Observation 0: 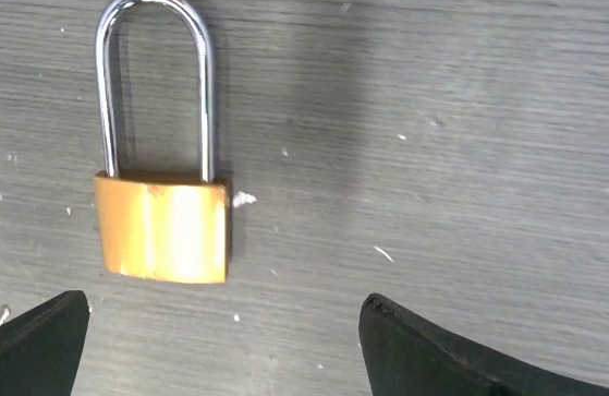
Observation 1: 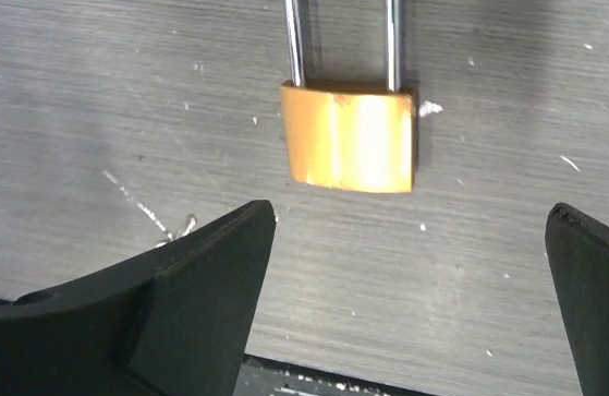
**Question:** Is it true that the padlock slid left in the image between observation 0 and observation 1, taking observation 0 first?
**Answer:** no

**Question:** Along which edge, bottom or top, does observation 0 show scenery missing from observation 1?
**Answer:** top

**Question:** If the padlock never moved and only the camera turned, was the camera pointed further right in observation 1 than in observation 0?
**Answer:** no

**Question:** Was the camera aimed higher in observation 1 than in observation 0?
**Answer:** no

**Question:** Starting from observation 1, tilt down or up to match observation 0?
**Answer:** up

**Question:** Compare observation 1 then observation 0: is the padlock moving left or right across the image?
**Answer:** left

